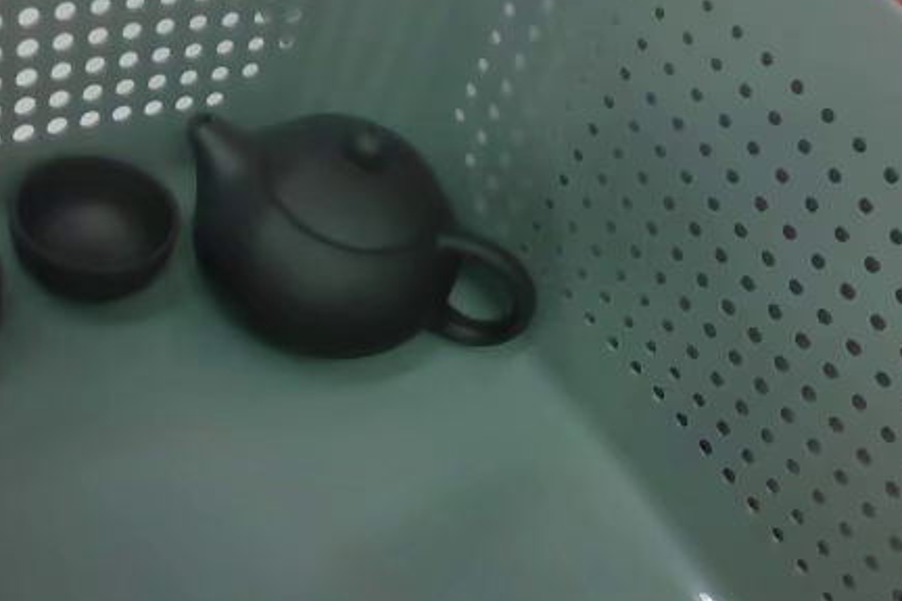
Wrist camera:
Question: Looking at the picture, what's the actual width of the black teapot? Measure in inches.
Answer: Roughly 3.4 inches.

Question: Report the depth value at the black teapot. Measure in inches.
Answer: The camera is 14.3 inches from the black teapot.

